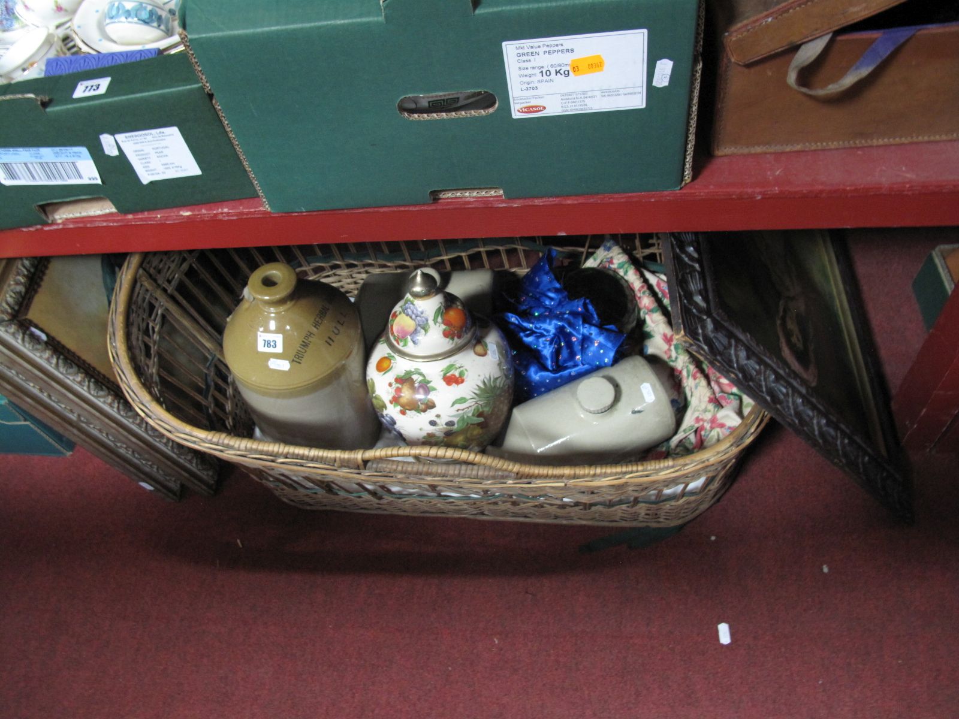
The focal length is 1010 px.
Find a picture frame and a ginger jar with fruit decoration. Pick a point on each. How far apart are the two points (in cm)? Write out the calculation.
Picture frame: at (794, 343), depth ≈ 125.6 cm
Ginger jar with fruit decoration: at (439, 370), depth ≈ 115.6 cm
Gap across the image ≈ 43.7 cm
Depth gap = 125.6 - 115.6 = 10.0 cm
Total distance = √(gap across the image² + depth gap²) = √(43.7² + 10.0²) = 44.8 cm
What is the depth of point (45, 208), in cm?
113.6
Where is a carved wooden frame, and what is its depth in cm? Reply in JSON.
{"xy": [781, 377], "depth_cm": 115.3}
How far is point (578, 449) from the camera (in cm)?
123.0
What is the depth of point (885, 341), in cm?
154.1
